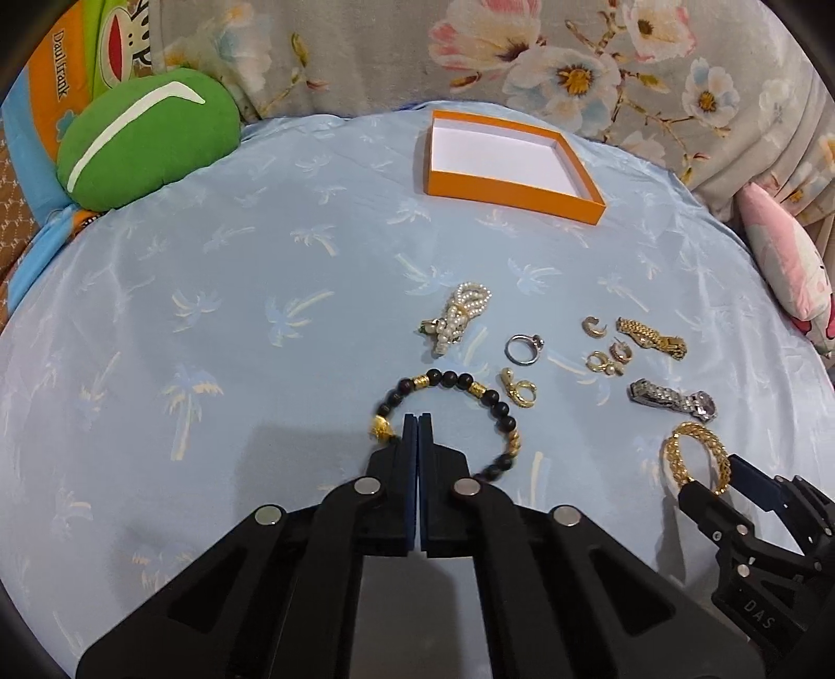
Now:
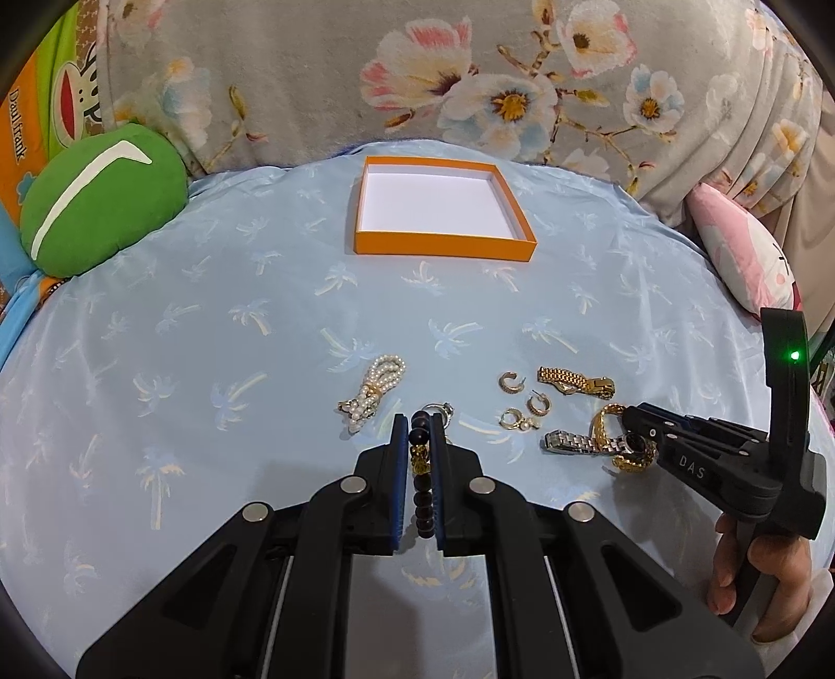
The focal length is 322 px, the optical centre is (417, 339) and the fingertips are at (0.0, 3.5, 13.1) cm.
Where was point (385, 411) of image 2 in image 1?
[470, 338]
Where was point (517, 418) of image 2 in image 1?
[602, 361]
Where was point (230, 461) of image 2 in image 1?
[284, 380]
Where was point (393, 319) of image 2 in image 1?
[472, 253]
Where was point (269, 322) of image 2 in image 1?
[336, 244]
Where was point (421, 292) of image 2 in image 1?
[498, 233]
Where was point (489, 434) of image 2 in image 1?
[576, 373]
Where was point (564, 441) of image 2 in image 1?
[649, 390]
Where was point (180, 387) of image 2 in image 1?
[229, 302]
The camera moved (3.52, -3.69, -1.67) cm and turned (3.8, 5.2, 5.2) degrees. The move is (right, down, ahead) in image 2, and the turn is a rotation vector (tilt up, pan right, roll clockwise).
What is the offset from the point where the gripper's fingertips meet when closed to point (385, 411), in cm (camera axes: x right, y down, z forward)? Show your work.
Same point in image 1: (470, 338)
Lens distortion: small
Without the rotation = (470, 338) rotated by (-3.8, -5.2, -5.2) degrees = (441, 356)
Shift in x = 441 − 385 = 56 px
Pixels from centre = 441 − 417 = 24 px
Depth = (focal length × move right − pixels from centre × move ahead) / shift = (322 × 3.52 − 24 × (-1.67)) / 56 = (1133.44 − (-40.08)) / 56 = 1173.52 / 56 = 21.0 cm
Right of the camera ≈ -2.2 cm
Down from the camera ≈ 4.8 cm
From the fingertips = (right, down, depth) − fingertips = (-2.2, 4.8, 21.0) − (0.0, 3.5, 13.1) = (-2.2, 1.3, 7.9) cm
If I closed now, would that point be between the fingertips? no
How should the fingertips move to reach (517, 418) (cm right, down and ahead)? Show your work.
Same point in image 1: (602, 361)
Lens distortion: too large to triangulate
Estimated depth ≈ 20.7 cm
Right of the camera ≈ 6.8 cm
Down from the camera ≈ 5.4 cm
From the fingertips = (right, down, depth) − fingertips = (6.8, 5.4, 20.7) − (0.0, 3.5, 13.1) = (6.8, 1.9, 7.6) cm
If I closed now, would that point be between the fingertips? no
